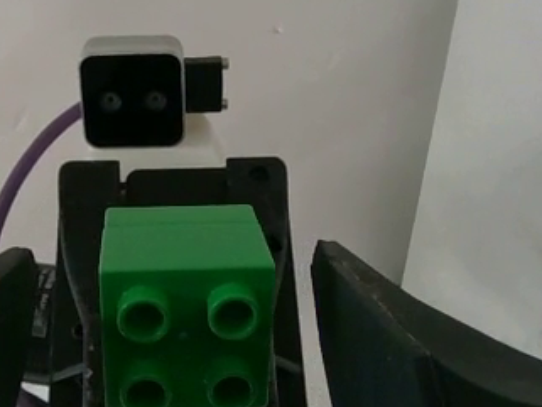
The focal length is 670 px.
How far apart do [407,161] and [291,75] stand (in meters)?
0.16

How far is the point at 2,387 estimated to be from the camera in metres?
0.12

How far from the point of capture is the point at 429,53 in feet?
2.40

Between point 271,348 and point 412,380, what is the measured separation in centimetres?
4.9

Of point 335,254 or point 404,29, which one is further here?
point 404,29

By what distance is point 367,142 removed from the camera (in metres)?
0.76

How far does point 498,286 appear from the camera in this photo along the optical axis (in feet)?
1.65

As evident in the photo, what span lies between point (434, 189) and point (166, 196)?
45.6 cm

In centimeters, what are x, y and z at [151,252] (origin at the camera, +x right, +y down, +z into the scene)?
(-2.3, 0.9, 12.4)

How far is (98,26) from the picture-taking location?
69.5 cm

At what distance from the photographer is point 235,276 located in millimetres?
120

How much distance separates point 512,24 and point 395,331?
0.49 m

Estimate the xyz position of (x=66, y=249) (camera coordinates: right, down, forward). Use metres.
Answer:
(-0.067, 0.015, 0.213)

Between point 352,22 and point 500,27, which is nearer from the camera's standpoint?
point 500,27

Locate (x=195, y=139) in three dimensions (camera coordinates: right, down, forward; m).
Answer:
(-0.032, -0.026, 0.273)

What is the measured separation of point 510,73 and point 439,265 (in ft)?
0.62

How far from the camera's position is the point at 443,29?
725 millimetres

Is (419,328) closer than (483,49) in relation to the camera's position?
Yes

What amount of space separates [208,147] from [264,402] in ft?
0.52

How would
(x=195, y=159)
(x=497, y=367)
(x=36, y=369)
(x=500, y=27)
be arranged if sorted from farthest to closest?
(x=500, y=27) > (x=36, y=369) > (x=195, y=159) > (x=497, y=367)

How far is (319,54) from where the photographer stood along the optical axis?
724mm

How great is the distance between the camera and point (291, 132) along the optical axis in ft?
2.45

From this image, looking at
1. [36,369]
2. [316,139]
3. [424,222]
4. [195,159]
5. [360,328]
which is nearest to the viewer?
[360,328]
